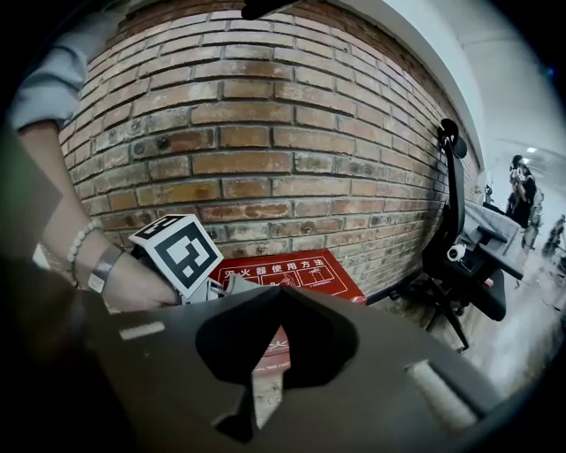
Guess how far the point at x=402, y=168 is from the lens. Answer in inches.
I'd say 16.1 in.
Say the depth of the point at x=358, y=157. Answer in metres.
I'd say 0.351 m.
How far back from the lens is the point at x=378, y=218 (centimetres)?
Depth: 46.2 cm.
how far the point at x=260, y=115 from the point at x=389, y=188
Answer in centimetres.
About 49.9 cm apart.
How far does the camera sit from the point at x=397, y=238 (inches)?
Estimated at 21.8 in.
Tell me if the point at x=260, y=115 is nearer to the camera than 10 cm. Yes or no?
No
